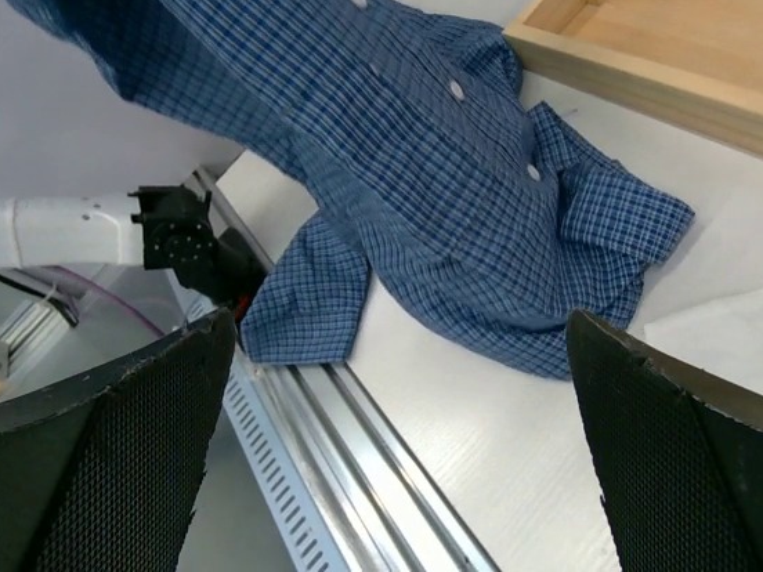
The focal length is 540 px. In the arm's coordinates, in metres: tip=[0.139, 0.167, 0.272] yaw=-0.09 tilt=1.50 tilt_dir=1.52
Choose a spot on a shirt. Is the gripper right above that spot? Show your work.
Shirt: pixel (339, 80)
Where the gripper would land: (619, 489)
Gap right in the picture: about -0.048 m
Gap up in the picture: about 0.155 m
Picture right, in the arm's axes = (cos(yaw), sin(yaw)) = (cos(-0.09), sin(-0.09)) = (0.996, -0.090)
Picture up, in the arm's axes = (-sin(yaw), cos(yaw)) = (0.090, 0.996)
Move = gap right * picture right + gap up * picture up = -0.048 * (0.996, -0.090) + 0.155 * (0.090, 0.996) = (-0.034, 0.159) m
Target = tip + move = (0.139, 0.167) + (-0.034, 0.159) = (0.105, 0.326) m
Distance to move = sqrt((-0.034)^2 + 0.159^2) = 0.163 m
Lined up (within 0.02 m)? 0.163 >= 0.02, so no
